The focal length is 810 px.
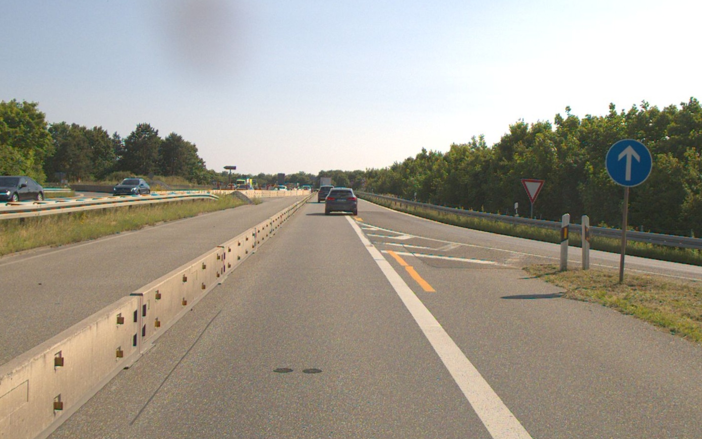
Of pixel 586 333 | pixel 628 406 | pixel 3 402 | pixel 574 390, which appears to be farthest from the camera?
pixel 586 333

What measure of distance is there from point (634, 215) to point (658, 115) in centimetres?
903

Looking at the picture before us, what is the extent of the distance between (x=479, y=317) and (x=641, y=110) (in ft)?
110

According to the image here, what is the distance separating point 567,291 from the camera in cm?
1199

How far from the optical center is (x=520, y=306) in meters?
10.6

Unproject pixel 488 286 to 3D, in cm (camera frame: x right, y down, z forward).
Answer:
(213, 99, 1265)

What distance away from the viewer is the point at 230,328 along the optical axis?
8.67 m

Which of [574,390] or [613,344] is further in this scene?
[613,344]

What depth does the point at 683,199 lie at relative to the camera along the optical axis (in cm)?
3207

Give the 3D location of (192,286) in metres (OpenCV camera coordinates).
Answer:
(-1.95, 0.78, 10.01)

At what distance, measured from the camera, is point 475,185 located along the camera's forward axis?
182 feet

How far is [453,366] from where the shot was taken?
7.03 m

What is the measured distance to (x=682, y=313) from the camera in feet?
32.6

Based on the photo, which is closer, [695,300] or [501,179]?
[695,300]

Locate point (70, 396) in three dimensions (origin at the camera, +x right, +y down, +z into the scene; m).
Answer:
(-1.81, 1.09, 5.32)

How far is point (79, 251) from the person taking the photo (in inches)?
720

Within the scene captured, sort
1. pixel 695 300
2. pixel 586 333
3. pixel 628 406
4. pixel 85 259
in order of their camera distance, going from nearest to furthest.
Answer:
1. pixel 628 406
2. pixel 586 333
3. pixel 695 300
4. pixel 85 259

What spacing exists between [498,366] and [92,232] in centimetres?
1743

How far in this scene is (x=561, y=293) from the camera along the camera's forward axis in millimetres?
11878

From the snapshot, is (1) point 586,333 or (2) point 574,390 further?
(1) point 586,333

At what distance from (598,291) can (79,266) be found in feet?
30.2

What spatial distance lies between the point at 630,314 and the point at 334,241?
1345cm

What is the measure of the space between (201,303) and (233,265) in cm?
315
